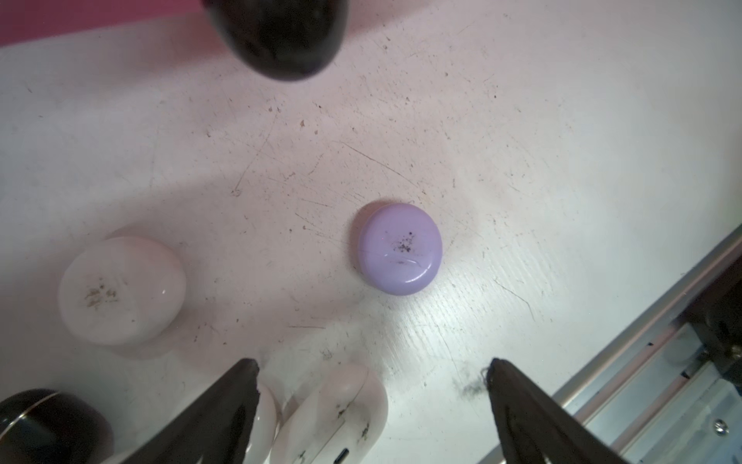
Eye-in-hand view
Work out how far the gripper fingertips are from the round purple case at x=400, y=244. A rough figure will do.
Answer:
It's 6 cm.
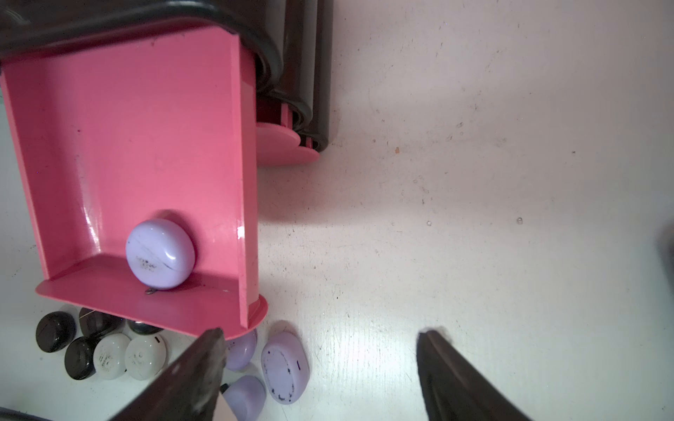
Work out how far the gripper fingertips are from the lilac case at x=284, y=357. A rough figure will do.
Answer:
It's 17 cm.
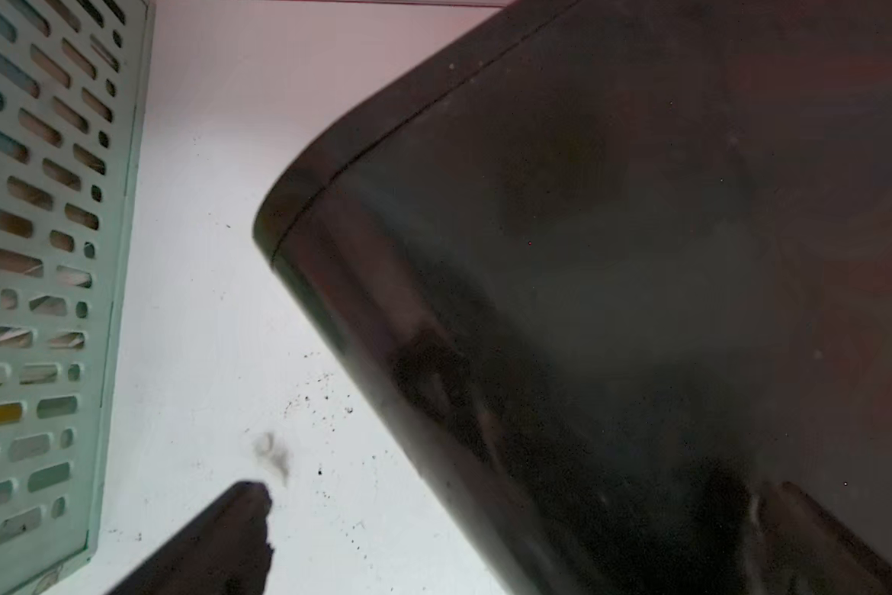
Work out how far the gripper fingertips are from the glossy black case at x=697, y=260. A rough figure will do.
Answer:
It's 6 cm.
